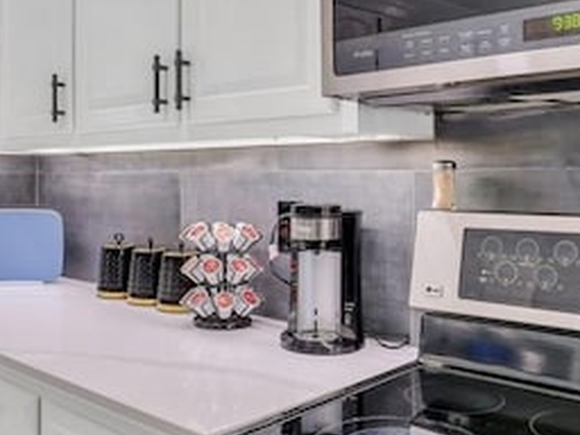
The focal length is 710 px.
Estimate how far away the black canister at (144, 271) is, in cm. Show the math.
Edge pixels: (148, 239), (140, 304)
Real size ≈ 18.2 cm
Apparent size = √((148 − 140)² + (304 − 239)²) = 65 px
Distance from the camera = focal length × real size ÷ apparent size = 710 × 18.2 ÷ 65 = 198.8 cm
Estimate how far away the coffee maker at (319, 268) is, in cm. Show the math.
Edge pixels: (316, 204), (321, 354)
Real size ≈ 30.5 cm
Apparent size = √((321 − 316)² + (354 − 204)²) = 150 px
Distance from the camera = focal length × real size ÷ apparent size = 710 × 30.5 ÷ 150 = 144.4 cm
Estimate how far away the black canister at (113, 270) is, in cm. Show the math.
Edge pixels: (117, 233), (111, 298)
Real size ≈ 18.9 cm
Apparent size = √((117 − 111)² + (298 − 233)²) = 65 px
Distance from the camera = focal length × real size ÷ apparent size = 710 × 18.9 ÷ 65 = 206.4 cm
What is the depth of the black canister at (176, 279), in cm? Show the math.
Edge pixels: (179, 246), (172, 312)
Real size ≈ 17.3 cm
Apparent size = √((179 − 172)² + (312 − 246)²) = 66 px
Distance from the camera = focal length × real size ÷ apparent size = 710 × 17.3 ÷ 66 = 186.1 cm
